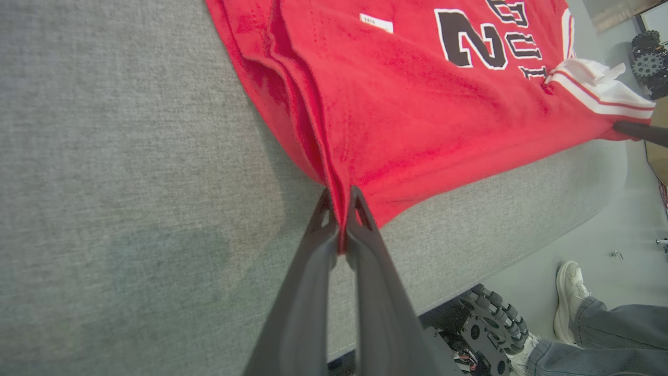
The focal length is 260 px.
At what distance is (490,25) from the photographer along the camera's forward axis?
206 mm

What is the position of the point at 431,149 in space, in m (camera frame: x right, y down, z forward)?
(0.060, -0.018, 0.155)

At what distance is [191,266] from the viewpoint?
10.4 centimetres

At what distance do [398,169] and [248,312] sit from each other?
0.344 ft

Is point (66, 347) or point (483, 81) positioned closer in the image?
point (66, 347)

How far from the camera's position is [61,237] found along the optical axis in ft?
0.28

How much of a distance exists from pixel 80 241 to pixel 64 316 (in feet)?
0.09

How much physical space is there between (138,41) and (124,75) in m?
0.01

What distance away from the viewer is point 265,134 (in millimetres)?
121

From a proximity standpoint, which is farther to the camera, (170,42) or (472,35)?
(472,35)

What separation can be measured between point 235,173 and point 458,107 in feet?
0.48

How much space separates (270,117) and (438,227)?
0.426ft

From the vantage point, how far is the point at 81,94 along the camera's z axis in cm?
8.9

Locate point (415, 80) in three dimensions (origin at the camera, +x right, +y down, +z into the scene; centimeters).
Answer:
(5.1, -6.1, 15.8)

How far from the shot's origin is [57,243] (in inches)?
3.31

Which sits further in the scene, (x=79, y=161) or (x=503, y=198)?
(x=503, y=198)

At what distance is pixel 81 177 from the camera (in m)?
0.09

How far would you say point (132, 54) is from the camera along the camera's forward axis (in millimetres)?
98

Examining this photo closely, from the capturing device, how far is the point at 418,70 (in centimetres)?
15.7

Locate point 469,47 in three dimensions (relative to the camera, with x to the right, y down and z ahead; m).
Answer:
(0.101, -0.099, 0.187)

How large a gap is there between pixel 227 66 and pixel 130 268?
92 mm
